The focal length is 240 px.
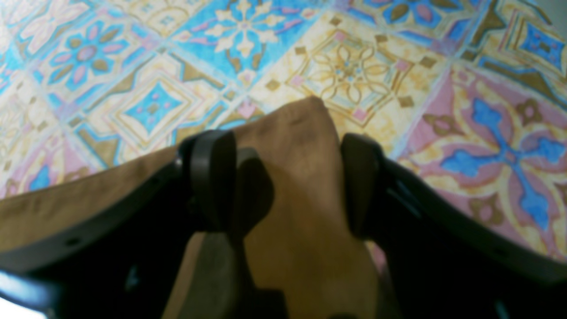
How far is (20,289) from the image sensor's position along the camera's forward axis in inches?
1.64

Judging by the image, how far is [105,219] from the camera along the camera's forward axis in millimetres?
60

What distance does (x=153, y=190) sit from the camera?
0.235 ft
